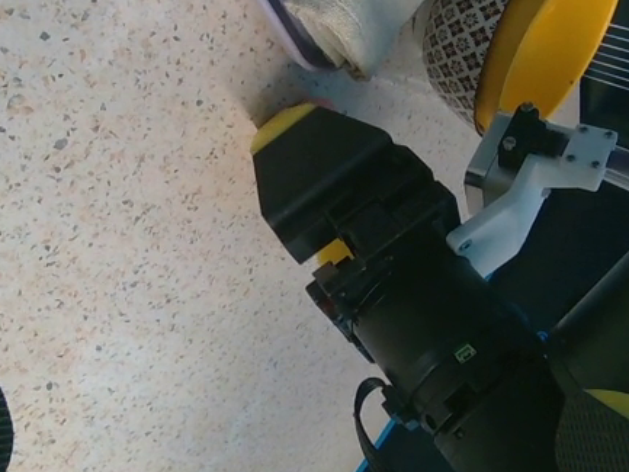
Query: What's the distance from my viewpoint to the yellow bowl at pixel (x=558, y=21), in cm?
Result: Roughly 33.7 cm
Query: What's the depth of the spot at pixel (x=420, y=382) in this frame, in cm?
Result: Roughly 21.5 cm
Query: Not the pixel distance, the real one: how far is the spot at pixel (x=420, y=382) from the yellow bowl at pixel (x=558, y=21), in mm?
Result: Roughly 242 mm
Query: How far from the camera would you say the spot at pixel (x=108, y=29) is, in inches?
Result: Roughly 7.3 in
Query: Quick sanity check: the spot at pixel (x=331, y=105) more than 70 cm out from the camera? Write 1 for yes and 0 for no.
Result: 0
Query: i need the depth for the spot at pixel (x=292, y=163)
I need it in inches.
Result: Roughly 9.2 in
